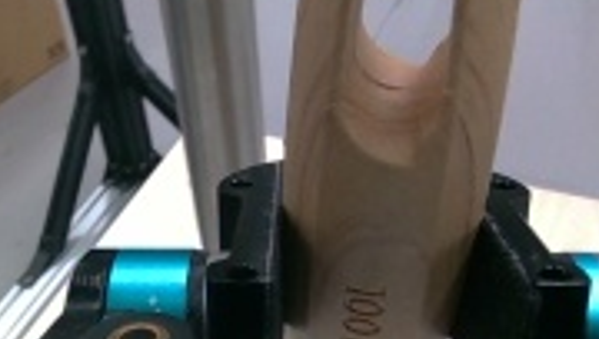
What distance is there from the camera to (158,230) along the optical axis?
619 mm

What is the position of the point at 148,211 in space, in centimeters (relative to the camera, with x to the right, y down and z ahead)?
(-13.4, 3.7, 64.1)

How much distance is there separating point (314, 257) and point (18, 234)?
154.9 cm

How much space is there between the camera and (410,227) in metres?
0.088

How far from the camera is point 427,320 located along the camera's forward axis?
95 mm

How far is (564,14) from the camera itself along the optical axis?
214.4 centimetres

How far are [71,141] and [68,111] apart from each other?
17.94 inches

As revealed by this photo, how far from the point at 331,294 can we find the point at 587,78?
77.21 inches

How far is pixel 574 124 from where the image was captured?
5.705ft

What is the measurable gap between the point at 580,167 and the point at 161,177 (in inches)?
47.67

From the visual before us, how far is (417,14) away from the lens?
2151 millimetres

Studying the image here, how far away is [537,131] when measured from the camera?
5.675 ft

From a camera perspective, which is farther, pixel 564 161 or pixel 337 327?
pixel 564 161

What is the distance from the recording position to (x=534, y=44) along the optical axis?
202.2 cm

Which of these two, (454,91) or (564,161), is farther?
(564,161)

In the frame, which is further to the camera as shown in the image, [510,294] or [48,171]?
[48,171]

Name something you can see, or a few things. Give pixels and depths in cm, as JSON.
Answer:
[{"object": "wooden handle", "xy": [391, 124], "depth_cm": 8.5}]

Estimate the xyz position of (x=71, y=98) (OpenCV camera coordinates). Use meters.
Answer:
(-0.602, -0.188, 1.912)
